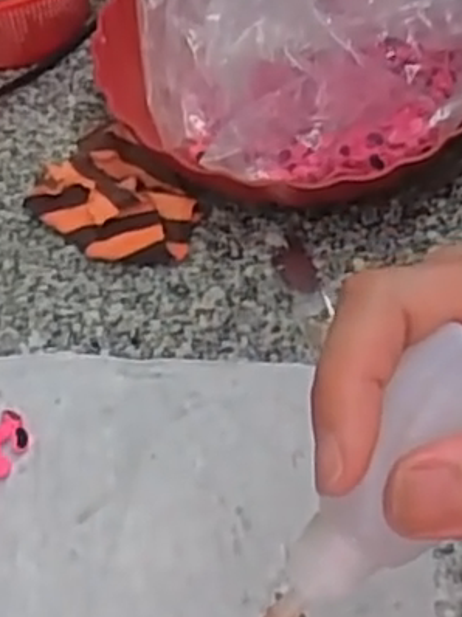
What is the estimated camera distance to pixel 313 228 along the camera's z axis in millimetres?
529

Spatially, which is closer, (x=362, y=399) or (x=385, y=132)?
(x=362, y=399)

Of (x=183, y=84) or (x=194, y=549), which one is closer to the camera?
(x=194, y=549)

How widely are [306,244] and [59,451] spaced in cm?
17.3

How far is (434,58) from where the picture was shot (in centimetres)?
53.7

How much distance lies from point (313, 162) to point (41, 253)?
0.163 metres

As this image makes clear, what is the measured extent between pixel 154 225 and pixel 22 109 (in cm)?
15.0

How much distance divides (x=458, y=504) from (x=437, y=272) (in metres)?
0.049

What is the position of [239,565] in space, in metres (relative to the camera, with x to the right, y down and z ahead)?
(0.004, 0.109, 0.427)

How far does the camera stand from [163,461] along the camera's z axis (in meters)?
0.456

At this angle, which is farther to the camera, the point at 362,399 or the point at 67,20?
the point at 67,20

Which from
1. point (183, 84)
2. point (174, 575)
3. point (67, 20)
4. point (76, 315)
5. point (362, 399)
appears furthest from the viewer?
point (67, 20)

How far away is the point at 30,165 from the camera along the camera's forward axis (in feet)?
1.878

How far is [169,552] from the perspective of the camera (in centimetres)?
43.1

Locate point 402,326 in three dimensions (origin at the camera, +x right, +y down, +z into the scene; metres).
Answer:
(0.037, 0.004, 0.205)

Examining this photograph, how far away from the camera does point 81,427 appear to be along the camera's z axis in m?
0.467

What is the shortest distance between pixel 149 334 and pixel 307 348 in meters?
0.083

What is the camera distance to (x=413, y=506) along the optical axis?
0.642 feet

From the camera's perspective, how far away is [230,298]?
0.506 m

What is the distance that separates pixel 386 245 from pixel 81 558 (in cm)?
22.5

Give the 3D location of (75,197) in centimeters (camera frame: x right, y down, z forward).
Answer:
(-8.9, -6.3, 52.7)

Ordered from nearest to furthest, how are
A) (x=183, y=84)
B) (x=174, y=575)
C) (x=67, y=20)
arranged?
(x=174, y=575) < (x=183, y=84) < (x=67, y=20)

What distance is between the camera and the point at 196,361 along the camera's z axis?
479mm
